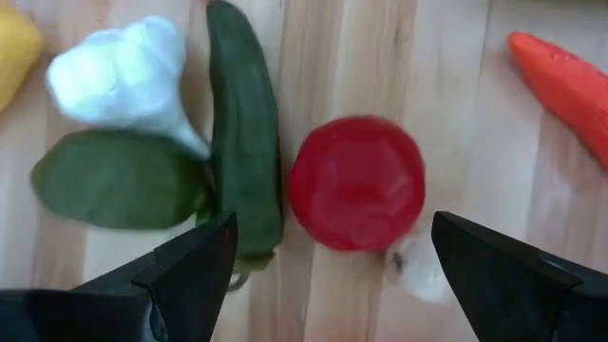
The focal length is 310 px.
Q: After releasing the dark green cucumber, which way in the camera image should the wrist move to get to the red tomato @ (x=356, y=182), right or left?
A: right
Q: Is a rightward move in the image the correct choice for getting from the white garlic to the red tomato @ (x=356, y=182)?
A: yes
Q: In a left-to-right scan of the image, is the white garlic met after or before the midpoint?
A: before
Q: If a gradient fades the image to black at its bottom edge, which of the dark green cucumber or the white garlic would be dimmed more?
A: the dark green cucumber
